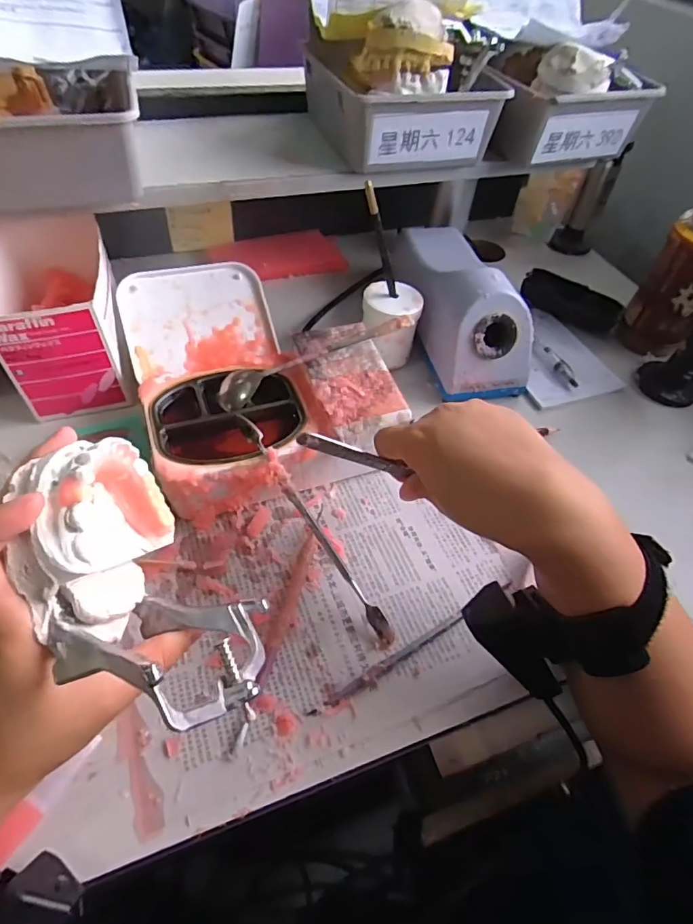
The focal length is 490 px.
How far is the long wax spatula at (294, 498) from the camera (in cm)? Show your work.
Edge pixels: (241, 415), (391, 644)
Physical span parallel to the image plane ≈ 19.1 cm
Apparent span = √((391 - 241)² + (644 - 415)²) = 274 px
Distance = focal length × physical span / apparent span = 490 × 19.1 / 274 = 34.2 cm
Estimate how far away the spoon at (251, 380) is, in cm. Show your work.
Edge pixels: (222, 408), (408, 317)
Physical span parallel to the image plane ≈ 16.8 cm
Apparent span = √((408 - 222)² + (408 - 317)²) = 207 px
Distance = focal length × physical span / apparent span = 490 × 16.8 / 207 = 39.8 cm
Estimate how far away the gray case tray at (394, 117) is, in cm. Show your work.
Edge pixels: (304, 57), (513, 95)
Physical span parallel to the image plane ≈ 20.5 cm
Apparent span = √((513 - 304)² + (95 - 57)²) = 212 px
Distance = focal length × physical span / apparent span = 490 × 20.5 / 212 = 47.4 cm
